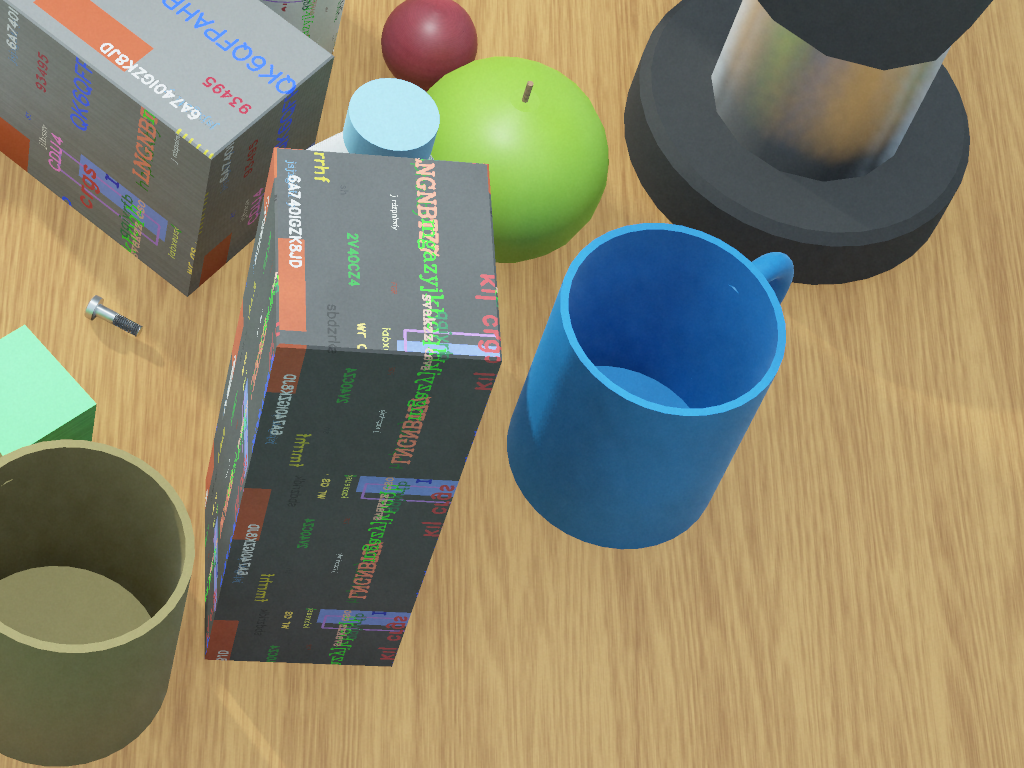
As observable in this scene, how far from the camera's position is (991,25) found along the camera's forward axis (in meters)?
1.181

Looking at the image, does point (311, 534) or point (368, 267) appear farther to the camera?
point (311, 534)

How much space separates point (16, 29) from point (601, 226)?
25.2 centimetres

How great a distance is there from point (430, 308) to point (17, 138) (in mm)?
297

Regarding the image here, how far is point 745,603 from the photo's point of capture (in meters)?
0.989

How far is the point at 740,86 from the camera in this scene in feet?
3.448

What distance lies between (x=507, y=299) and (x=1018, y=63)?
283 millimetres

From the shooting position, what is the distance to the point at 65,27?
95.9 cm

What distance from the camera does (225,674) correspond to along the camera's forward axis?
0.930 m

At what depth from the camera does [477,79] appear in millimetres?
1009

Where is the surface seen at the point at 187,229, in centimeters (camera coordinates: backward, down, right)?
(-98.1, -5.8, -12.1)

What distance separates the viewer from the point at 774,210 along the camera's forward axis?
41.36 inches

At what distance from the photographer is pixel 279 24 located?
0.981 m

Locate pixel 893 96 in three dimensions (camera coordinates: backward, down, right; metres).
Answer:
(-1.025, -0.112, 0.149)

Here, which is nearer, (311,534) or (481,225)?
(481,225)

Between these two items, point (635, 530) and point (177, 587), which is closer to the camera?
point (177, 587)

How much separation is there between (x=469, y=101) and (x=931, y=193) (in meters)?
0.202
